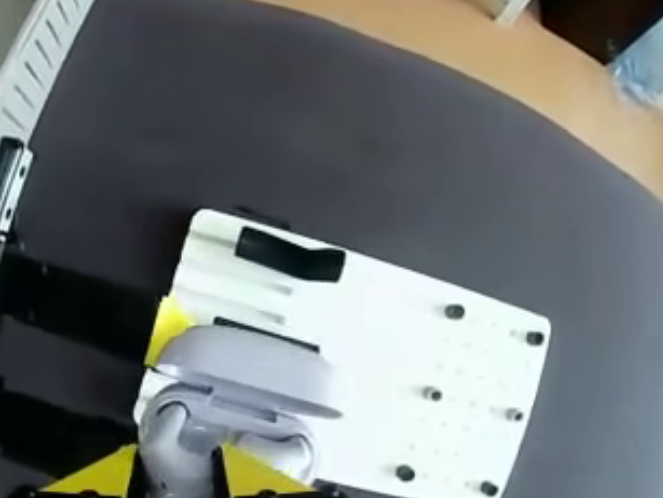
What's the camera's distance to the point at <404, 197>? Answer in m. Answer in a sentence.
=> The range from the camera to the point at <404, 197> is 0.346 m.
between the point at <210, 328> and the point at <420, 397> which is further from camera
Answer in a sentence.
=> Of the pair the point at <210, 328> and the point at <420, 397>, the one farther out is the point at <420, 397>.
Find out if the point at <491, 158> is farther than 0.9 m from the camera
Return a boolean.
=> false
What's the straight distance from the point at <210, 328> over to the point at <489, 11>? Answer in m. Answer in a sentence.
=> The straight-line distance between the point at <210, 328> and the point at <489, 11> is 1.627 m.
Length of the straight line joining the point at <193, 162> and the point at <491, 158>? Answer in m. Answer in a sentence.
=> The point at <491, 158> lies at a distance from the point at <193, 162> of about 0.244 m.
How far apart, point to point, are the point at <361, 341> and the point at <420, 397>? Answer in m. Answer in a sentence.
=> The point at <361, 341> and the point at <420, 397> are 0.062 m apart.
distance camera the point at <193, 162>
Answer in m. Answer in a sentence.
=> The point at <193, 162> lies at roughly 0.319 m from the camera.
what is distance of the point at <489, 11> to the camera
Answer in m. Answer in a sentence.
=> From where the picture was taken, the point at <489, 11> is about 1.363 m away.
